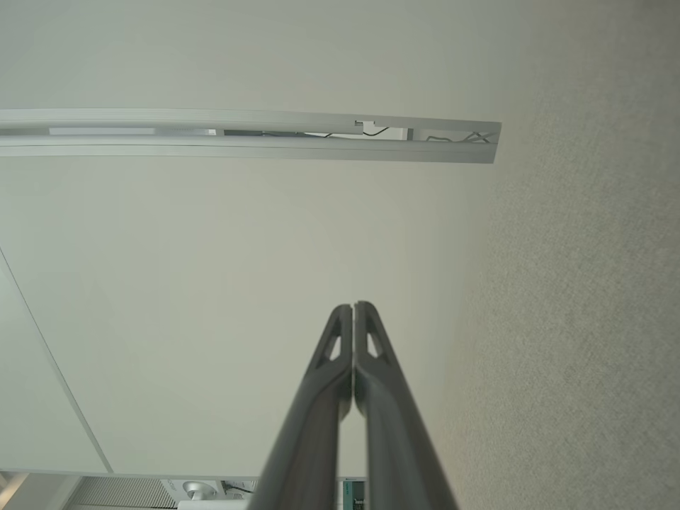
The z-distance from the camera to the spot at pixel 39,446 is 100.1 centimetres.
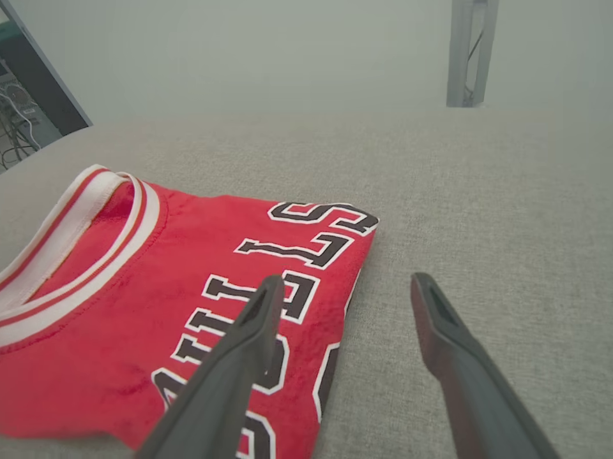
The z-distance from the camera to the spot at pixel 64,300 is 18.8 centimetres.
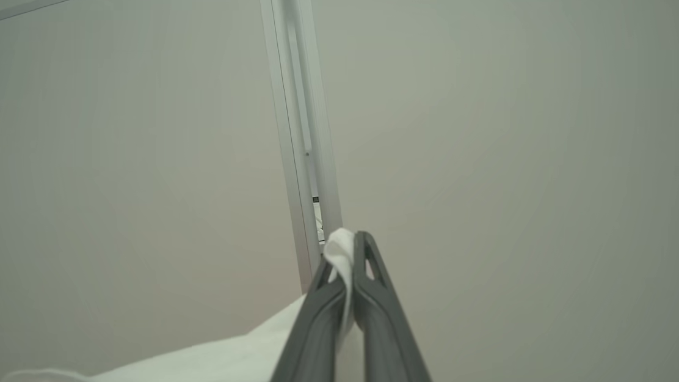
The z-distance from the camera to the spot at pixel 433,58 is 47.9 centimetres.
